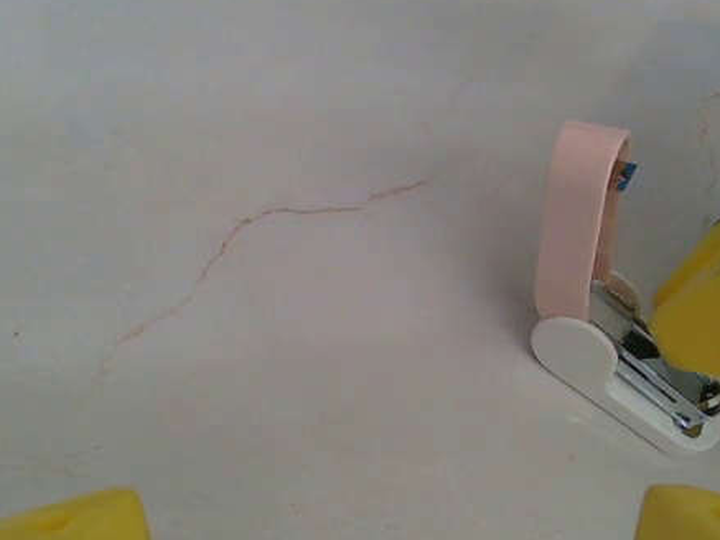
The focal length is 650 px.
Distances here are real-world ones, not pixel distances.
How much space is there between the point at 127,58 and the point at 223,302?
4.03 inches

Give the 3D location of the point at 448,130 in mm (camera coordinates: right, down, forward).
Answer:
(35, -54, 250)

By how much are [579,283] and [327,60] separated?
0.138 metres

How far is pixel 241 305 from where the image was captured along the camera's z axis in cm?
18.6

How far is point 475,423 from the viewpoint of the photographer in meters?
0.183

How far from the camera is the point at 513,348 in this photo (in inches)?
7.93

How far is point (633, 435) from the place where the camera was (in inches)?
7.66

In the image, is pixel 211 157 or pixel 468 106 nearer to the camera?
pixel 211 157

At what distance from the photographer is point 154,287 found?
18.2cm

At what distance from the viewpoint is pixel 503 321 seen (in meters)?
0.206

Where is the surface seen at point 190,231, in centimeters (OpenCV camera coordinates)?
(-5.0, -1.1, 19.5)

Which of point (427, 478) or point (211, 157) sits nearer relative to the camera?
point (427, 478)

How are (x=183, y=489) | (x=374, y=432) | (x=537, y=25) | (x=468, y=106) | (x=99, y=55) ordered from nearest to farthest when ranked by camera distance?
1. (x=183, y=489)
2. (x=374, y=432)
3. (x=99, y=55)
4. (x=468, y=106)
5. (x=537, y=25)

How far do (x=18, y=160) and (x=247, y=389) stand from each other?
98 mm

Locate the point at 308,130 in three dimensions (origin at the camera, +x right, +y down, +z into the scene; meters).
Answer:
(-0.018, -0.049, 0.231)

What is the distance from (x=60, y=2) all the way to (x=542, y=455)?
0.736 ft

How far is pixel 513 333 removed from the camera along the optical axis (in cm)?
20.5

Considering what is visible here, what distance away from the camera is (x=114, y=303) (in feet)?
0.578

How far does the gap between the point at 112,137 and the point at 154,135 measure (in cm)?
1.3

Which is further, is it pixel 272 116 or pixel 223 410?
pixel 272 116

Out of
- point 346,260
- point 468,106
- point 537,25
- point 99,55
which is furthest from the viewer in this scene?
point 537,25

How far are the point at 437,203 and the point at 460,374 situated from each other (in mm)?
66

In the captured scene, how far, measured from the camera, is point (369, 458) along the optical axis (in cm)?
17.0
